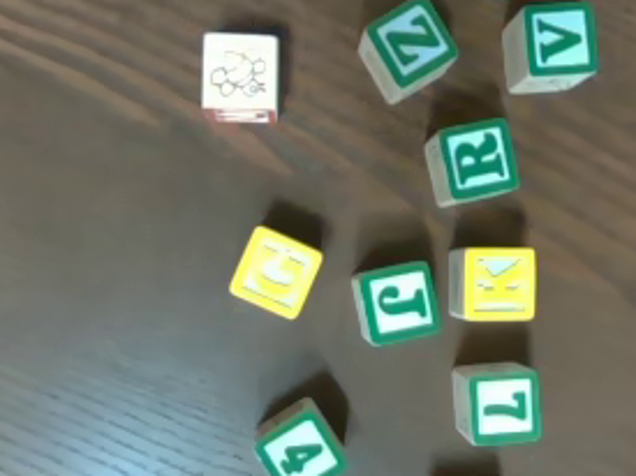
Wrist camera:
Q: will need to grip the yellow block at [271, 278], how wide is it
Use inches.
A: 1.2 in.
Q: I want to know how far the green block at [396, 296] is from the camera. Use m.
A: 0.310 m.
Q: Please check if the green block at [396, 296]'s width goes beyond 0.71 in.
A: Yes.
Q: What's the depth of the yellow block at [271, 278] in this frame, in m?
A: 0.306 m.
